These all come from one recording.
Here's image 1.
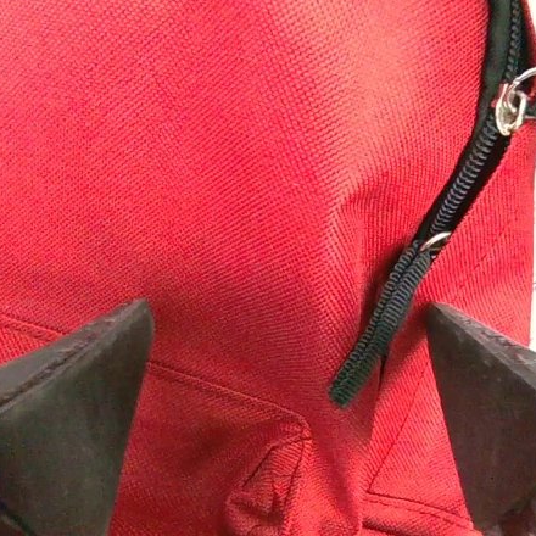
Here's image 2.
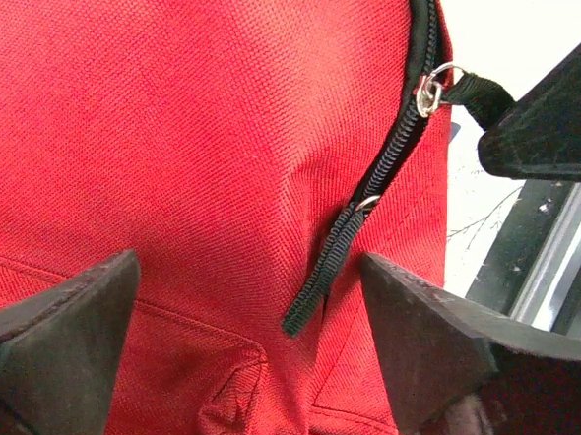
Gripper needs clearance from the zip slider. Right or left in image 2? Left
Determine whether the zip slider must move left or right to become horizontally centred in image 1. Left
